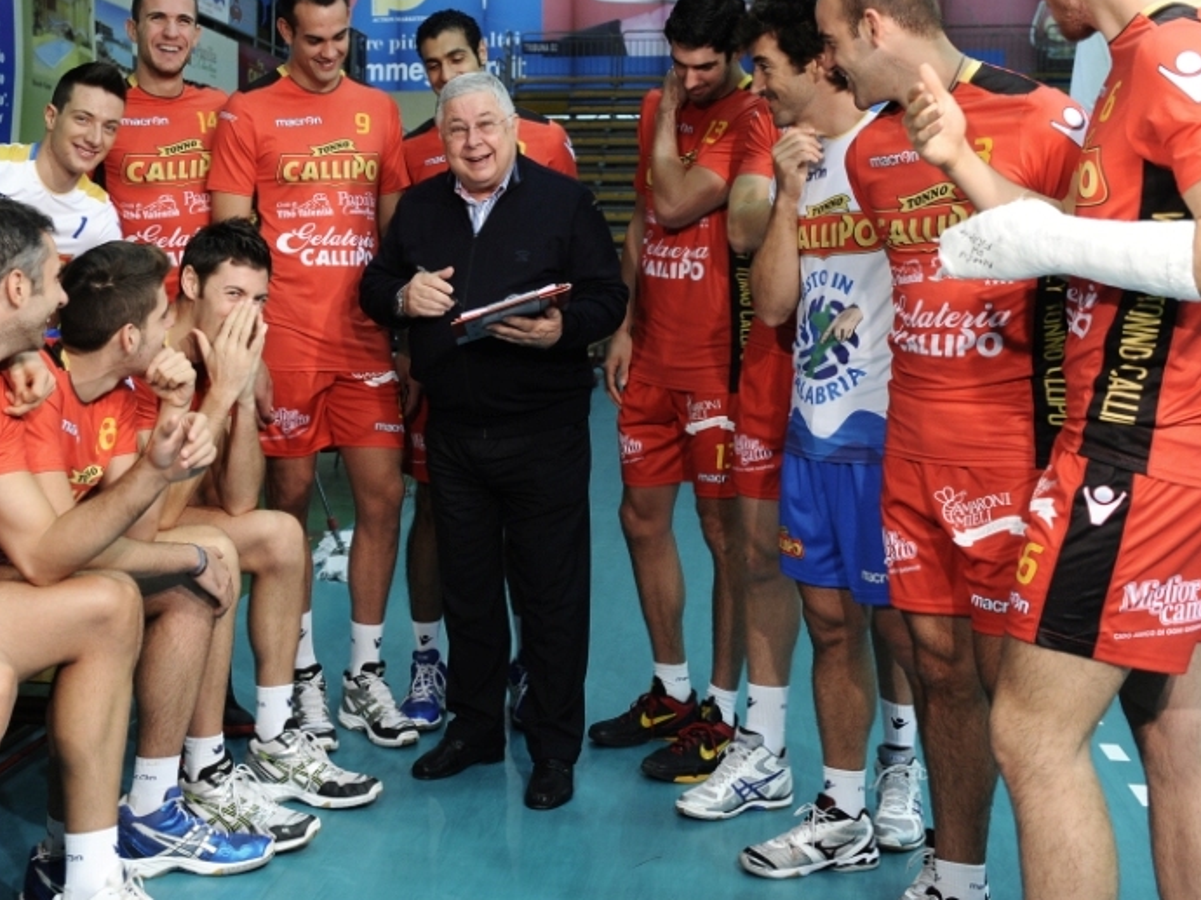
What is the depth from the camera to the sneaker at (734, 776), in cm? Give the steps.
Edge pixels: (675, 802), (792, 802)
Real size parallel to the image plane ≈ 26.8 cm
Size in the image = 792 - 675 = 117 px
Focal length ≈ 1560 px
Depth = focal length · real size / size in the image = 1560 · 26.8 / 117 = 357.3 cm
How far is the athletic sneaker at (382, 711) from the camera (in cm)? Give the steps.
Edge pixels: (379, 661), (379, 746)
Real size parallel to the image plane ≈ 21.2 cm
Size in the image = 746 - 661 = 85 px
Depth = focal length · real size / size in the image = 1560 · 21.2 / 85 = 389.1 cm
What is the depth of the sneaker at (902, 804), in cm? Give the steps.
Edge pixels: (899, 751), (899, 851)
Real size parallel to the image plane ≈ 20.9 cm
Size in the image = 851 - 751 = 100 px
Depth = focal length · real size / size in the image = 1560 · 20.9 / 100 = 326.0 cm
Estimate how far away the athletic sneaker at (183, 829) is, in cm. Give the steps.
Edge pixels: (118, 842), (271, 839)
Real size parallel to the image plane ≈ 29.6 cm
Size in the image = √((271 - 118)² + (842 - 839)²) = 153 px
Depth = focal length · real size / size in the image = 1560 · 29.6 / 153 = 301.8 cm
